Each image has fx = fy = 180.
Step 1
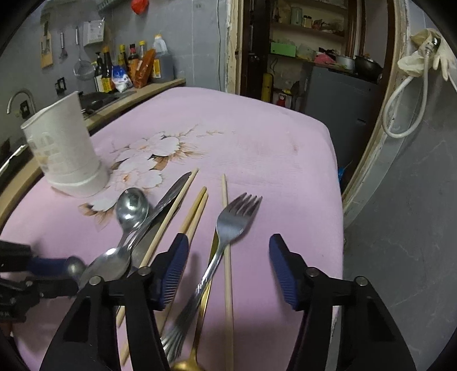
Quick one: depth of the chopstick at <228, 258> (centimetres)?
13.1cm
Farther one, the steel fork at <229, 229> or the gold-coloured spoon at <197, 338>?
The steel fork
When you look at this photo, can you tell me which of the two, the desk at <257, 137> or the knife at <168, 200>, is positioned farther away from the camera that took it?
The desk
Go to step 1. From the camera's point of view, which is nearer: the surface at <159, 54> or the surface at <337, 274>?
The surface at <337, 274>
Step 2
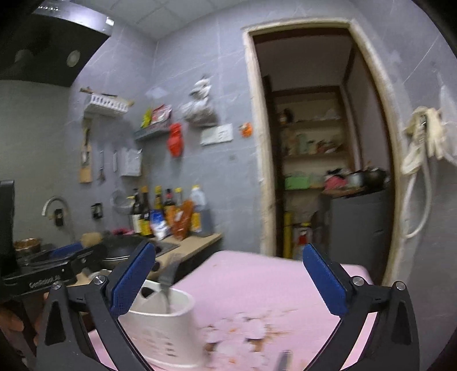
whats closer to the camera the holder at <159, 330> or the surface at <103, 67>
The holder at <159, 330>
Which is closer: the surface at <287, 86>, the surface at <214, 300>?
The surface at <214, 300>
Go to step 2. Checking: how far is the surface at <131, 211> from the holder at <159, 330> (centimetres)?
87.7cm
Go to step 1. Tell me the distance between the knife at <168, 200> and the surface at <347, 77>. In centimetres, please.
111.6cm
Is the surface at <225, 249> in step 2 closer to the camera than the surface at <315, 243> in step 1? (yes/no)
No
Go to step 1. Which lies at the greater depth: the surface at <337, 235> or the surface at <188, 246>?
The surface at <337, 235>
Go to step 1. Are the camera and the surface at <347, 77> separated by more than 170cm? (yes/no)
No
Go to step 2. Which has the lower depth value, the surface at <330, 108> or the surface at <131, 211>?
The surface at <131, 211>
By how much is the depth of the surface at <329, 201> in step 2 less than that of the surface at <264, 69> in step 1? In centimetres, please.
31.7cm
